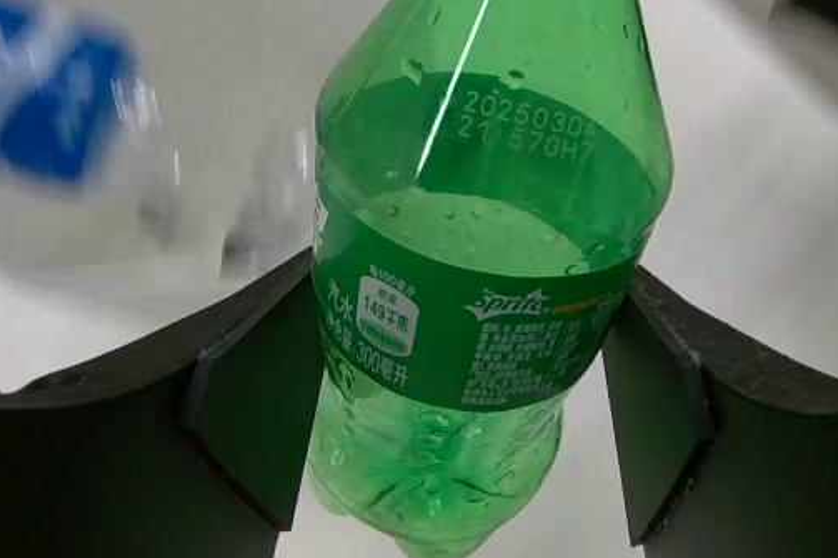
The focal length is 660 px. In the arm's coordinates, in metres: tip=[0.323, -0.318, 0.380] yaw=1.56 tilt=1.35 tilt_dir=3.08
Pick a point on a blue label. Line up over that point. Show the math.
Blue label: pixel (44, 110)
Where the gripper would land: (465, 264)
Error right in the picture ≈ -0.131 m
Error up in the picture ≈ 0.067 m
Picture right, in the arm's axes = (cos(yaw), sin(yaw)) = (cos(1.56), sin(1.56)) = (0.011, 1.000)
Picture up, in the arm's axes = (-sin(yaw), cos(yaw)) = (-1.000, 0.011)
Move = error right × picture right + error up × picture up = -0.131 × (0.011, 1.000) + 0.067 × (-1.000, 0.011) = (-0.068, -0.130) m
New position = tip + move = (0.323, -0.318) + (-0.068, -0.130) = (0.255, -0.448) m
Length of the move = √((-0.068)² + (-0.130)²) = 0.147 m
Lined up before moving (within 0.02 m)? 0.147 ≥ 0.02, so no
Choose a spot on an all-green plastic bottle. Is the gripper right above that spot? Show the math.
All-green plastic bottle: pixel (483, 269)
Where the gripper would land: (465, 264)
Error right in the picture ≈ -0.006 m, after correcting for the viewing angle (in raw pixels, the point is right of the landing spot)
Error up in the picture ≈ -0.020 m
Picture right, in the arm's axes = (cos(yaw), sin(yaw)) = (cos(1.56), sin(1.56)) = (0.011, 1.000)
Picture up, in the arm's axes = (-sin(yaw), cos(yaw)) = (-1.000, 0.011)
Move = error right × picture right + error up × picture up = -0.006 × (0.011, 1.000) + (-0.020) × (-1.000, 0.011) = (0.020, -0.006) m
New position = tip + move = (0.323, -0.318) + (0.020, -0.006) = (0.343, -0.324) m
Length of the move = √(0.020² + (-0.006)²) = 0.021 m
Lined up (within 0.02 m)? 0.021 ≥ 0.02, so no
